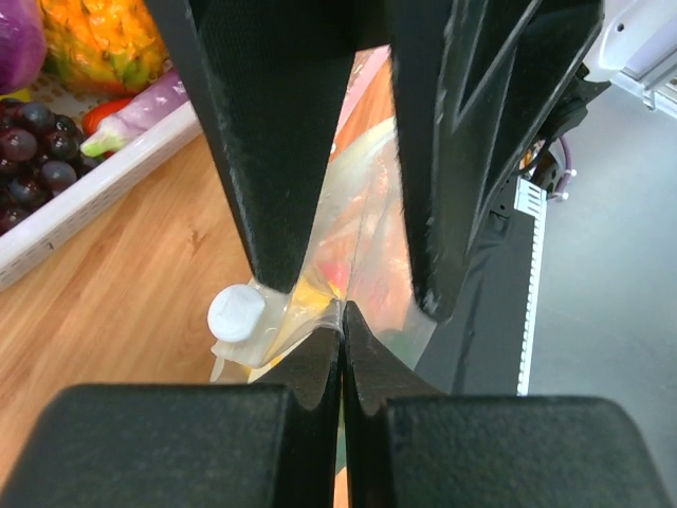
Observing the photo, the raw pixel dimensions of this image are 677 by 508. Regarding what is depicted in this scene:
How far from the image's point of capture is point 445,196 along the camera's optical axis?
0.230 feet

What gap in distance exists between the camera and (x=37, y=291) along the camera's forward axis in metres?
0.307

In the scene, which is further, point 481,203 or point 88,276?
point 88,276

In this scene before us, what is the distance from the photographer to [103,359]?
30.4 centimetres

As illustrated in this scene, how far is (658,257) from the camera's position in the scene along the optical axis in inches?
21.01

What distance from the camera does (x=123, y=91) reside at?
0.332 m

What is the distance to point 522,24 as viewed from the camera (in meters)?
0.077

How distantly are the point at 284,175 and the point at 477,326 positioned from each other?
1.147 feet

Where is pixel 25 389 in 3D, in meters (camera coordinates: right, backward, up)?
(-0.222, -0.283, -0.092)

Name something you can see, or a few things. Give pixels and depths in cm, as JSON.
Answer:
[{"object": "pineapple", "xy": [106, 36], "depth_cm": 29.9}]

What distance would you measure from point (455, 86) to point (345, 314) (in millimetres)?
81

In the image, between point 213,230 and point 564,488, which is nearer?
point 564,488

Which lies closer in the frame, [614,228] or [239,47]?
[239,47]

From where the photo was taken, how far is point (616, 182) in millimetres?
565

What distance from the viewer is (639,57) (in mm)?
674

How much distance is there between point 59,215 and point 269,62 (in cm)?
20.0

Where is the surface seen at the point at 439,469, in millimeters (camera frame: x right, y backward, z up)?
(7, -30, -15)
